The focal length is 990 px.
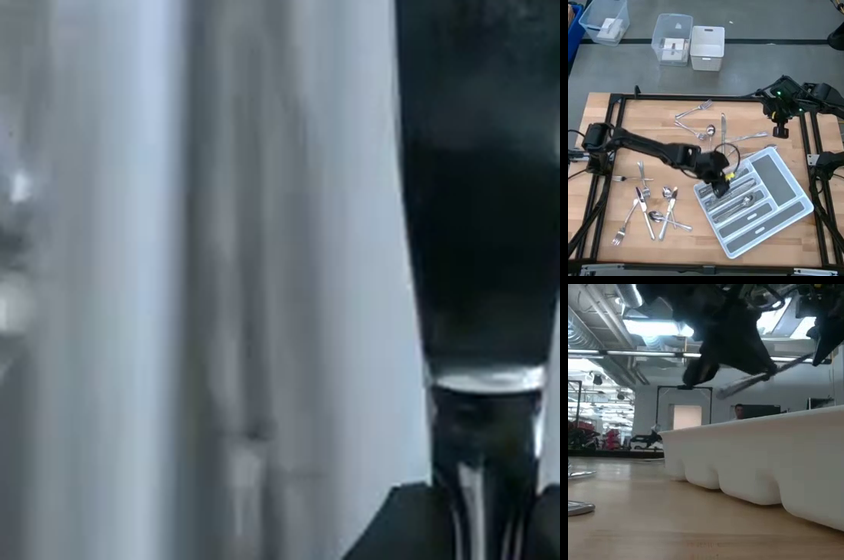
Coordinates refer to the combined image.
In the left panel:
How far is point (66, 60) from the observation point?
215 millimetres

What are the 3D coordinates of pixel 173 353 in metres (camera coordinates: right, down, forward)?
(-0.022, 0.016, 0.209)

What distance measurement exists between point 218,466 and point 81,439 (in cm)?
3.2

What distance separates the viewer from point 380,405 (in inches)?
8.30

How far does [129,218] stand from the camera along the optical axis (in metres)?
0.20

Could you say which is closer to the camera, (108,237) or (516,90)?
(516,90)

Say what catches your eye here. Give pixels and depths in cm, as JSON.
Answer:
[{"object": "knife", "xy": [493, 138], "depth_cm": 8.5}]

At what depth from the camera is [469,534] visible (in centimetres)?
9.2

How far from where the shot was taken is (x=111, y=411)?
0.612 ft

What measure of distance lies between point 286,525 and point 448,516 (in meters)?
0.13

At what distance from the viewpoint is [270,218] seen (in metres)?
0.23

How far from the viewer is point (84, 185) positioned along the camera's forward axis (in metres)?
0.20

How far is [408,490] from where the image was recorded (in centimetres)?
10.0

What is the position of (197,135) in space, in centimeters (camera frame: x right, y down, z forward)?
(-1.8, -3.1, 22.6)

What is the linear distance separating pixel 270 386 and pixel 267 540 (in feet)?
0.11

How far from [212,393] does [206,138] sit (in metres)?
0.06

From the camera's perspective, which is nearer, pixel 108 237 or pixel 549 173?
pixel 549 173
